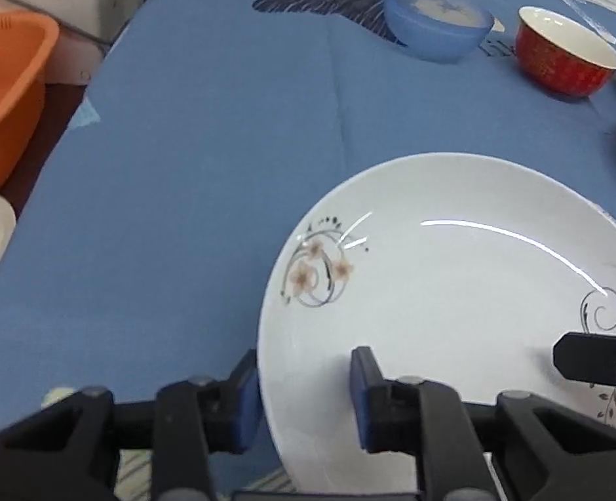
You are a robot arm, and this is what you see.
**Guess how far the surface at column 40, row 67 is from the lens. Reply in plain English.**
Depth: 43.1 cm.

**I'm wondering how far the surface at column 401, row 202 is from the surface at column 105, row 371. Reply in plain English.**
~13.8 cm

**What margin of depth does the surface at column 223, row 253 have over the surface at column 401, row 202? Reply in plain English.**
by 4.0 cm

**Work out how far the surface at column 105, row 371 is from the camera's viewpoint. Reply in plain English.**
18.4 cm or so.

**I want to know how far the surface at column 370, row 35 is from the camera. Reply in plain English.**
It's roughly 40.3 cm from the lens.

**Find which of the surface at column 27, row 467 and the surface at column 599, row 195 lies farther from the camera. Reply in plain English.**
Farther: the surface at column 599, row 195

